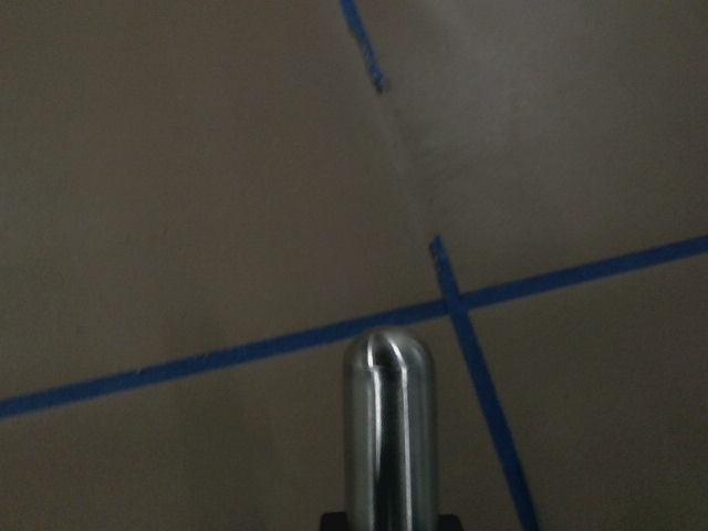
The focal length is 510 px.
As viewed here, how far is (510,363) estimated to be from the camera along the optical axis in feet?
0.828

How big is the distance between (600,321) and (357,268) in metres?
0.124

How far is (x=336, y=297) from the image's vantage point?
0.263m

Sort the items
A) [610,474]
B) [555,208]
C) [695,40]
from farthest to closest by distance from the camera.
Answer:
[695,40]
[555,208]
[610,474]

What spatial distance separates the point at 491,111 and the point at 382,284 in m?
0.117

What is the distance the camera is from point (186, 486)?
0.799 ft

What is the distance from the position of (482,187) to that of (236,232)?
0.438 ft

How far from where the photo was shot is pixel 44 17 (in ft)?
1.015

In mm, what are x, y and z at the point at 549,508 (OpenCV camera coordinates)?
(90, 111, 238)

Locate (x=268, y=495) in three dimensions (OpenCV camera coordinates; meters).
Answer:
(-0.041, 0.106, 0.242)

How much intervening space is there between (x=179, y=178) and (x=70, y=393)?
12.2 centimetres

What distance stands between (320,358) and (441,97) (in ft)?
0.523

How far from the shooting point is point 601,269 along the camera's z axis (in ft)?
0.860

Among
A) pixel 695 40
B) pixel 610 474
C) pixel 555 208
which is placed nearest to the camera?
pixel 610 474

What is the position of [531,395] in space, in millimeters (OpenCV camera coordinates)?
(85, 61, 249)

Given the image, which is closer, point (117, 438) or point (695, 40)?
point (117, 438)

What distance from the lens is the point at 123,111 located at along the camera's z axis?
0.955 ft

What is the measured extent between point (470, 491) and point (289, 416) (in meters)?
0.092

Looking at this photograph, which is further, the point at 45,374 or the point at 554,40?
the point at 554,40

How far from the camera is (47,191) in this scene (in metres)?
0.280

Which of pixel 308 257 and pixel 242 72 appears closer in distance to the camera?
pixel 308 257

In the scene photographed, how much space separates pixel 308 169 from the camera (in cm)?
28.1

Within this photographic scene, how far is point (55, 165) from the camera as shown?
0.931 feet
